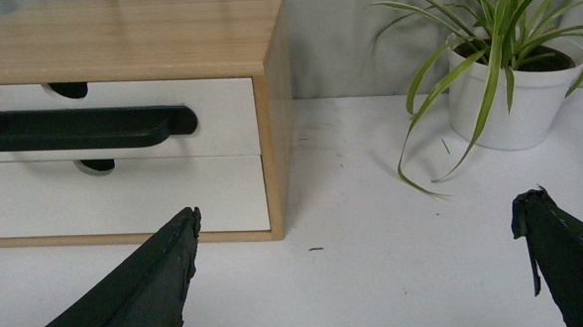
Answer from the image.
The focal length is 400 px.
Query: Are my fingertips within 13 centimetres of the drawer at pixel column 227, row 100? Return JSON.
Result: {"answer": false}
